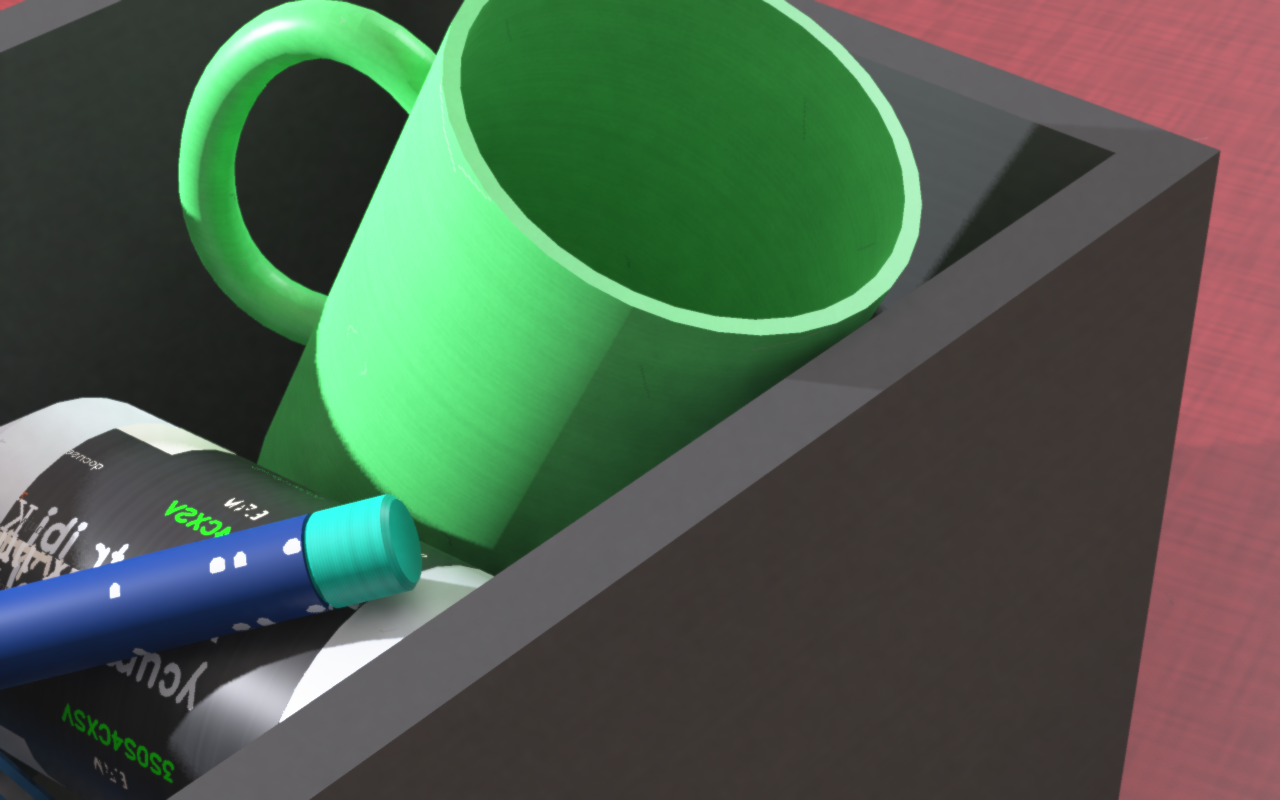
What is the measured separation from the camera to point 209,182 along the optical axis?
0.506 metres

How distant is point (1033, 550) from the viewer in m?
0.506

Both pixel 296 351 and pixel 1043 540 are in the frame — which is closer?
pixel 1043 540

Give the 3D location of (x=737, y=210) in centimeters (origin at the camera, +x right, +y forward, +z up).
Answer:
(1.8, 51.7, 3.4)

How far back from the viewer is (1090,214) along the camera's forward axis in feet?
1.588

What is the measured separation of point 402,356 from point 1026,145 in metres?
0.124

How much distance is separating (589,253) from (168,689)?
0.457 ft

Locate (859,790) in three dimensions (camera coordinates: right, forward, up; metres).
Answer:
(0.037, 0.486, -0.066)

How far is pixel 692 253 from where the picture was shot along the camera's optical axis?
53.0 cm

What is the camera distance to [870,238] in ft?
1.582

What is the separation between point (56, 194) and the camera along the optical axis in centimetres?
54.8

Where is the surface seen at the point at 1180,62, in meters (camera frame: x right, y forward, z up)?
(0.172, 0.909, 0.107)

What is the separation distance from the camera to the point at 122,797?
0.454 metres

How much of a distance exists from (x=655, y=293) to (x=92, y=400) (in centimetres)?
11.0

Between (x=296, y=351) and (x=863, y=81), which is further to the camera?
(x=296, y=351)

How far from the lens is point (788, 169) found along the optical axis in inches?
19.85

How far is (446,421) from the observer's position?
0.467 m

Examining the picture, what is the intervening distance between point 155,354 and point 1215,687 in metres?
0.249

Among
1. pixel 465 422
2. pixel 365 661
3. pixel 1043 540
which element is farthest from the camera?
pixel 1043 540

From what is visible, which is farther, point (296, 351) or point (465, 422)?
point (296, 351)

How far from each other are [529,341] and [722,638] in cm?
5.7

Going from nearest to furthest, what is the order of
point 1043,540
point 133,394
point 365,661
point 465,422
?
point 365,661 < point 465,422 < point 1043,540 < point 133,394

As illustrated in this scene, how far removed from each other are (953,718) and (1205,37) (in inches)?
18.53
